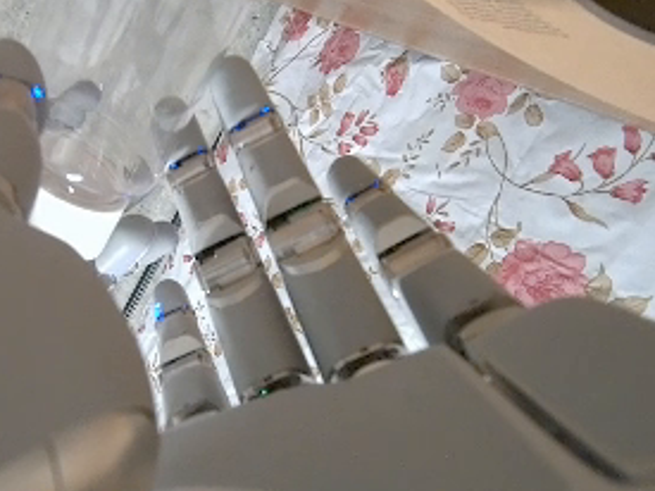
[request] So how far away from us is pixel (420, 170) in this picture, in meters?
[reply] It's about 0.659 m away.
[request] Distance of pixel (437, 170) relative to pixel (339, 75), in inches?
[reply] About 7.5 in apart.
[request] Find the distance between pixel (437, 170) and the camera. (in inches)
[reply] It's about 25.5 in away.
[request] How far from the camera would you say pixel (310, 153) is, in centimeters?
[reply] Its depth is about 74.7 cm.
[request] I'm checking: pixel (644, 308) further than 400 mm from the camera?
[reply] Yes
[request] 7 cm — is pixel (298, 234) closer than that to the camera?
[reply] No
